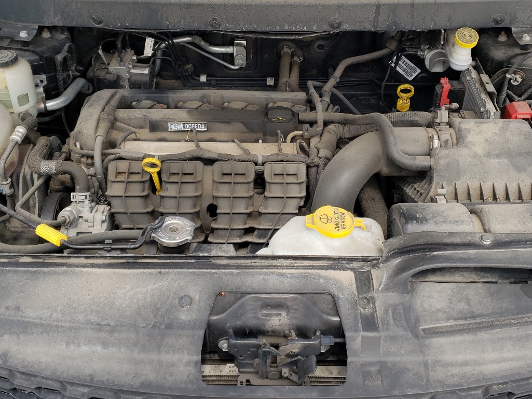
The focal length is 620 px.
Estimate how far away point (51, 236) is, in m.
0.95
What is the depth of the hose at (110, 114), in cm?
130.0
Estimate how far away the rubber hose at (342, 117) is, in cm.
130.5
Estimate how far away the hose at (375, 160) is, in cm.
116.4
